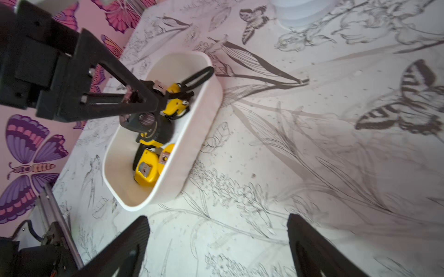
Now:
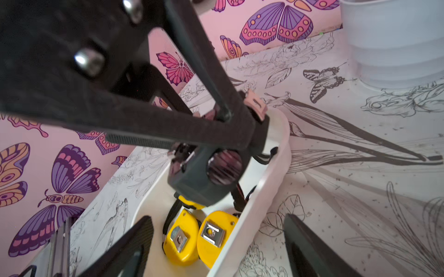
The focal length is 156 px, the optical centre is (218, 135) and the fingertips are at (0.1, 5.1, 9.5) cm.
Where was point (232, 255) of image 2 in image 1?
[176, 168]
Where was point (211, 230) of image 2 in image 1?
[166, 157]
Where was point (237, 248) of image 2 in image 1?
[179, 164]
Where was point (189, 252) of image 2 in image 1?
[153, 175]
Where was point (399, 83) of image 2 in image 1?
[300, 21]
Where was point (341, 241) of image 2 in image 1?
[247, 145]
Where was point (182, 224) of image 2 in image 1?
[145, 159]
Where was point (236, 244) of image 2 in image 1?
[177, 161]
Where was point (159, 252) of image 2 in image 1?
[132, 183]
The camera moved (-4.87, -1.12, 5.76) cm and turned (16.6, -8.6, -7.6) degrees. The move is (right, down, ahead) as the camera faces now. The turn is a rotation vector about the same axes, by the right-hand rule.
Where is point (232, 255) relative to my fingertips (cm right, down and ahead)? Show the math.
Match in image 1: (176, 168)
Lens distortion: small, but non-square pixels can throw off triangulation
Depth ≈ 14.9 cm
Right of the camera ≈ 1.4 cm
Down from the camera ≈ 10.7 cm
From the fingertips = (right, down, depth) − fingertips = (1.4, 10.7, 14.9) − (0.1, 5.1, 9.5) = (1.3, 5.6, 5.4) cm
Between the fingers? no
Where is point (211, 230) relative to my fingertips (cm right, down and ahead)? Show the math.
Match in image 1: (166, 157)
Lens distortion: small, but non-square pixels can throw off triangulation
Depth ≈ 20.2 cm
Right of the camera ≈ -0.9 cm
Down from the camera ≈ 11.4 cm
From the fingertips = (right, down, depth) − fingertips = (-0.9, 11.4, 20.2) − (0.1, 5.1, 9.5) = (-1.0, 6.3, 10.7) cm
Between the fingers? no
